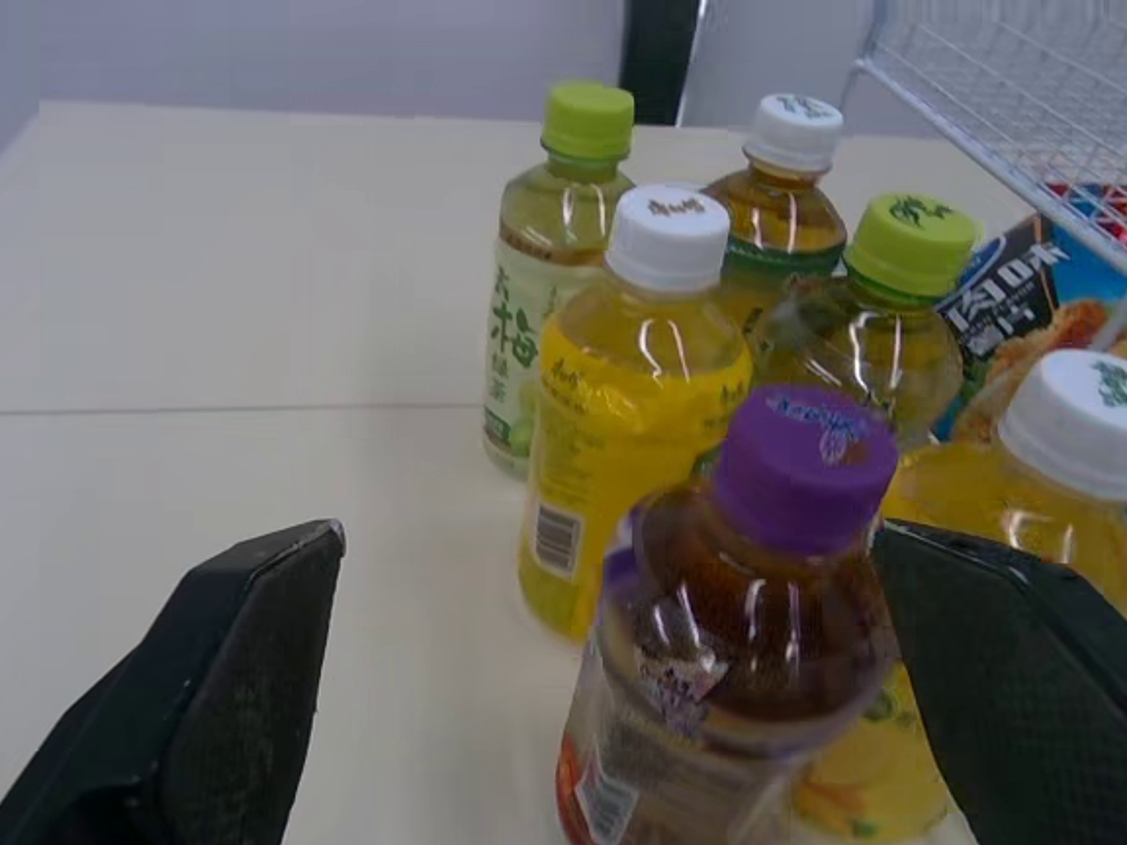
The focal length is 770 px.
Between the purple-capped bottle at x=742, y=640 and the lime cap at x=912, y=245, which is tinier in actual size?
The lime cap.

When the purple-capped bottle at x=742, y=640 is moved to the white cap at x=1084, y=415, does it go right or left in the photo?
Right.

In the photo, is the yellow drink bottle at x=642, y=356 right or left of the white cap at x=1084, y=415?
Left.

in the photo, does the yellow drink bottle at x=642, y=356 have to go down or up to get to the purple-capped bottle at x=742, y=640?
Down.

